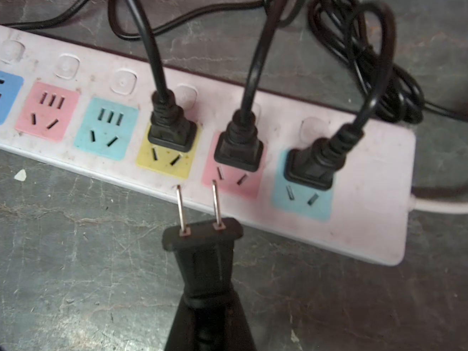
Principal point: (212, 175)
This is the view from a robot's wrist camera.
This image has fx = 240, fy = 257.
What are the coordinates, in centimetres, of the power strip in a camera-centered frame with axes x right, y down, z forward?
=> (8.9, 1.5, 13.9)
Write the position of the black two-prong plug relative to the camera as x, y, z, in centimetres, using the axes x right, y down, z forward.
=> (-0.3, 2.2, 8.0)
